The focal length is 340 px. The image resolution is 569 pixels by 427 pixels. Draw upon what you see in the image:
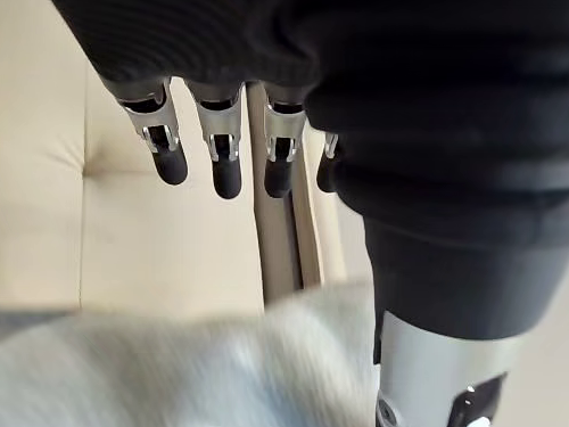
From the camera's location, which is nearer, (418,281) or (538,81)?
(538,81)

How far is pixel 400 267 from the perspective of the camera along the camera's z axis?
7.0 centimetres

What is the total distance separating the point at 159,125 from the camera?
15.8 cm

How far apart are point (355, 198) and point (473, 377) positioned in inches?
1.66

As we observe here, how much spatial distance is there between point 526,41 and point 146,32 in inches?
2.75

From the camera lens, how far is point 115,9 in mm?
72

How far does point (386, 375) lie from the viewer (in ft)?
0.262

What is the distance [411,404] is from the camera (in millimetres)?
78

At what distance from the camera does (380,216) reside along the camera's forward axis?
6.5 centimetres

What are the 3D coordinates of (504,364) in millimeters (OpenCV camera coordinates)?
(44, 30, 67)

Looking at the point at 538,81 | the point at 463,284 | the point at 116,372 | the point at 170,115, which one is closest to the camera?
the point at 538,81

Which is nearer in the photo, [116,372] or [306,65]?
[306,65]

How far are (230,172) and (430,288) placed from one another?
5.29 inches

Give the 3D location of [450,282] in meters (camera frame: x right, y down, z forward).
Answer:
(0.031, 0.013, 0.064)

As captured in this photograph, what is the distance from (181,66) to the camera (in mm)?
83

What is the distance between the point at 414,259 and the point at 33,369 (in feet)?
0.396

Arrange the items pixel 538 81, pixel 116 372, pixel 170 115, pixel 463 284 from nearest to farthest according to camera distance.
pixel 538 81 → pixel 463 284 → pixel 116 372 → pixel 170 115

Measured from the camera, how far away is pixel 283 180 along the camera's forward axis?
0.628ft

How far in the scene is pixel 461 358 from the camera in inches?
2.58

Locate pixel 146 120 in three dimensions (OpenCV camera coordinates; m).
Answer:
(-0.058, -0.039, 0.150)

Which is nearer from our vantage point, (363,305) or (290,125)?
(363,305)
